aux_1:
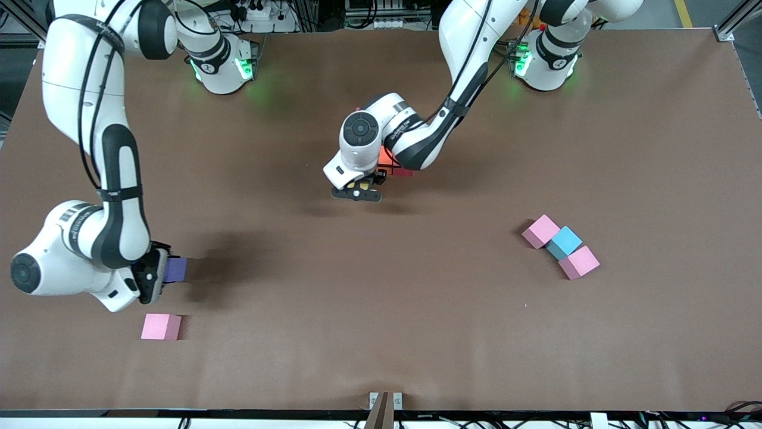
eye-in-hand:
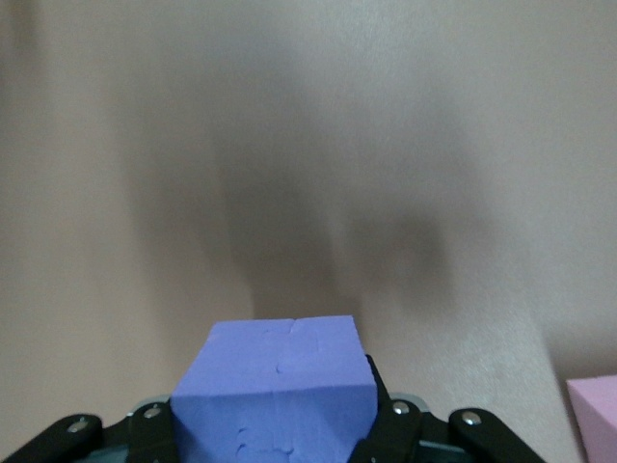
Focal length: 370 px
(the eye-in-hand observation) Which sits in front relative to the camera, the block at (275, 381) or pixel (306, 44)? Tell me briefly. The block at (275, 381).
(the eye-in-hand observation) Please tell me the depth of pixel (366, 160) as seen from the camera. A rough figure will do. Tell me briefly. Pixel (366, 160) sits about 22 centimeters away.
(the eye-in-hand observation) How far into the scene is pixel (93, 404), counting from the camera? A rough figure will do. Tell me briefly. It's roughly 27 centimeters from the lens.
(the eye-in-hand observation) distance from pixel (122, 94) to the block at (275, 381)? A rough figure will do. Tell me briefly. My estimate is 25 centimeters.
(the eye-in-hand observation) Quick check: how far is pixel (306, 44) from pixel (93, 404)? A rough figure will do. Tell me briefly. 29 centimeters
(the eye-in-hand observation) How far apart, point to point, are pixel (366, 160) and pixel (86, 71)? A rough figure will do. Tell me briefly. Estimated: 23 centimeters.
